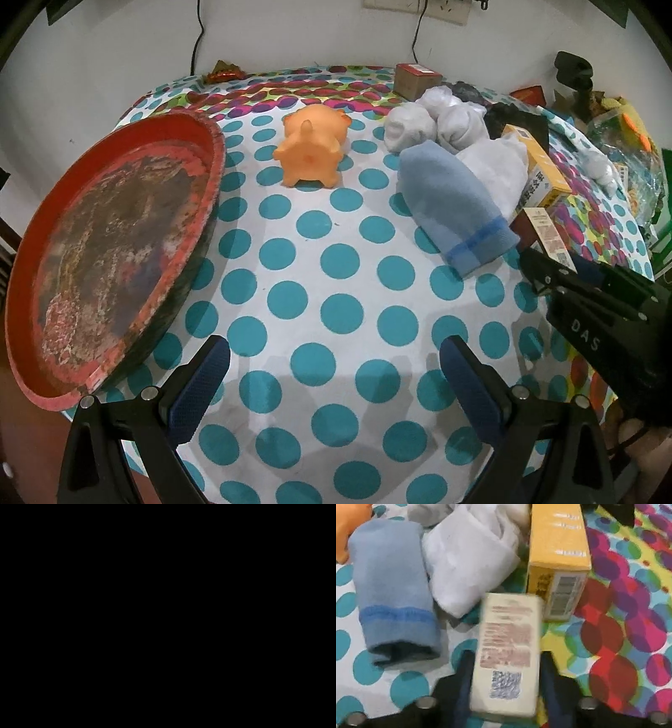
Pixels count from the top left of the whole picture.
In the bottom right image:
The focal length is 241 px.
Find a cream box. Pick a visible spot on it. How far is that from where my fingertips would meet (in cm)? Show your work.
Where the fingertips would meet: at (508, 659), depth: about 12.9 cm
Cream box: at (506, 654), depth: about 10.7 cm
Ahead = object depth - fingertip depth = 10.7 - 12.9 = -2.2 cm
Right of the fingertips: about -0.1 cm
Down from the fingertips: about -0.8 cm
Distance = sqrt(ahead^2 + right^2 + down^2) = sqrt((-2.2)^2 + (-0.1)^2 + (-0.8)^2) = 2.3 cm
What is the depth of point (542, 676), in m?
0.10
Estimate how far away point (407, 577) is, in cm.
12.3
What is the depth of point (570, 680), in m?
0.09
